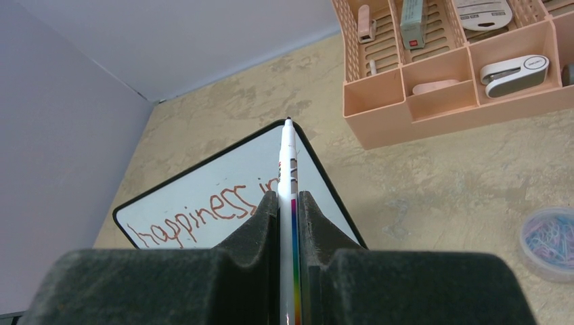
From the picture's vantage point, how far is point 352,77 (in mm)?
478

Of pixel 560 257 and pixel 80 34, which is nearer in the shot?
pixel 560 257

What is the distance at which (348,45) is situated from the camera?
0.495m

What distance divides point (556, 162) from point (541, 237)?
0.396ft

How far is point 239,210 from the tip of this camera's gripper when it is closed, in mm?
212

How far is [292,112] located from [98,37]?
592mm

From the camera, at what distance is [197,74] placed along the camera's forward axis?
0.846 meters

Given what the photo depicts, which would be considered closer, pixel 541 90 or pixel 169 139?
pixel 541 90

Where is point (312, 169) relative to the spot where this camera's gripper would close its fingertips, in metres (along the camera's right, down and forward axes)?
(0.022, -0.013, 0.160)

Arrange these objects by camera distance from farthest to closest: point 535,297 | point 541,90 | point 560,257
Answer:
point 541,90 → point 535,297 → point 560,257

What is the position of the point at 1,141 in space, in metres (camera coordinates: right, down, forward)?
(-0.648, -0.057, 0.647)

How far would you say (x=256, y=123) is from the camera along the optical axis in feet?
2.108

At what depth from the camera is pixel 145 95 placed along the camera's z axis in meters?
0.961

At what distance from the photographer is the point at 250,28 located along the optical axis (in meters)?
0.691

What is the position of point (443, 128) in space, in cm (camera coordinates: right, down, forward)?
(20.9, -5.3, 40.4)

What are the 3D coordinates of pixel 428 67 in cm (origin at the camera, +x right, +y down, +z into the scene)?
(18.0, -13.2, 38.6)

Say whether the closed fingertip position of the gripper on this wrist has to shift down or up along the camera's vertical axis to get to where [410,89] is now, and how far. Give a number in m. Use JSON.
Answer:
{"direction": "up", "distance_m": 0.125}

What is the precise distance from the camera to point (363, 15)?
55.8 cm

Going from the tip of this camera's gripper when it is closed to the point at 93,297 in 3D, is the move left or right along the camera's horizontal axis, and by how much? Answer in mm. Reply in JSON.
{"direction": "left", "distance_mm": 20}

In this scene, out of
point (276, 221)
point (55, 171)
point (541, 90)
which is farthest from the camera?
point (55, 171)

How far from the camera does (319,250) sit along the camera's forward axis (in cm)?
7.6

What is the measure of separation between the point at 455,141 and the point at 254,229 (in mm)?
389

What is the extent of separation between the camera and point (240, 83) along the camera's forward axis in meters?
0.756

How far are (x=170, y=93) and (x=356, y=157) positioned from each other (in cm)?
71.0

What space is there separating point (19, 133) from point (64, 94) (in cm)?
15.0

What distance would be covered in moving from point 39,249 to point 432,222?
2.731 feet

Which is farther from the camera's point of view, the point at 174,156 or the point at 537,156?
the point at 174,156
